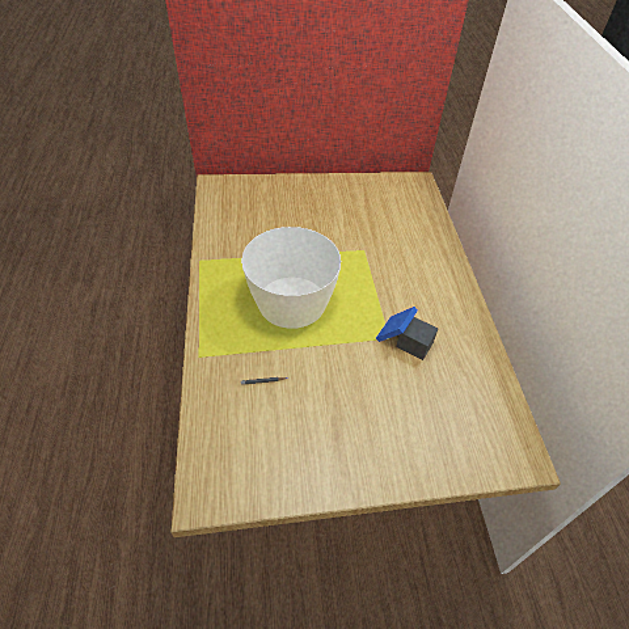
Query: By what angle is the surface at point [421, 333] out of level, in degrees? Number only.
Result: 1
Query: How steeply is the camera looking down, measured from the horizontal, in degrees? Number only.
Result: 50
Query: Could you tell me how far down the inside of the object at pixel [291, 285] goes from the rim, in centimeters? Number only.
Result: 12
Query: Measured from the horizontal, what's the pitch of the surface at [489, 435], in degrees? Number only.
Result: 0
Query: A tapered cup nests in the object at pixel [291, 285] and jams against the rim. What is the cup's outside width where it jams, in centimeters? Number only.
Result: 19
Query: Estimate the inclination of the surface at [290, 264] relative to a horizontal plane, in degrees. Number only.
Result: 76
